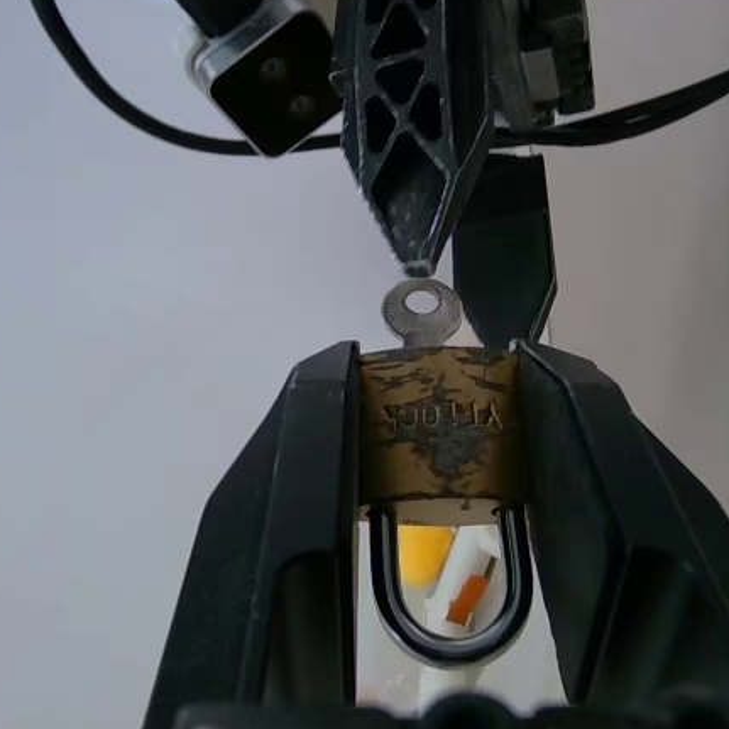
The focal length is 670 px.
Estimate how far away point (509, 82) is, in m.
0.15
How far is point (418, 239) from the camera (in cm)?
11.1
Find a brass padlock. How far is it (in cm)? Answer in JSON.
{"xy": [442, 455], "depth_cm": 8.6}
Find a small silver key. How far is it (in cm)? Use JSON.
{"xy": [423, 328], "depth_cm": 10.1}
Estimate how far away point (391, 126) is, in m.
0.12
